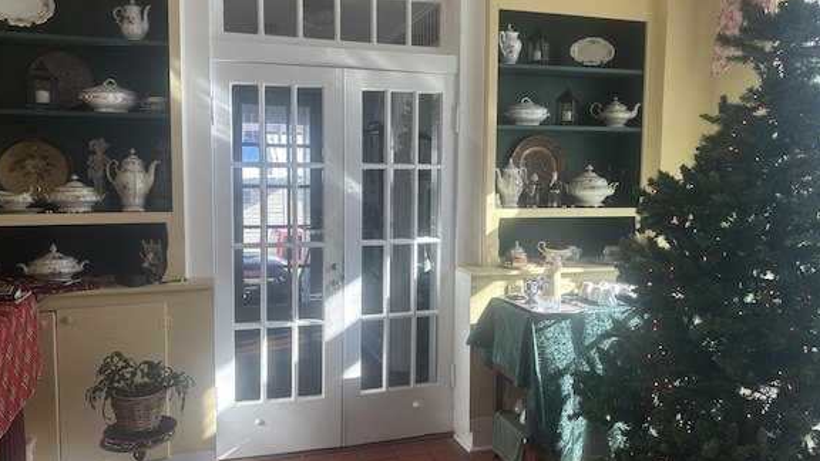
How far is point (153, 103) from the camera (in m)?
3.221
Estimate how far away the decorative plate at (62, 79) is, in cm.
326.4
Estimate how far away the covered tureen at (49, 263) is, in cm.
309.2
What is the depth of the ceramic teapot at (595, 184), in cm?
392.8
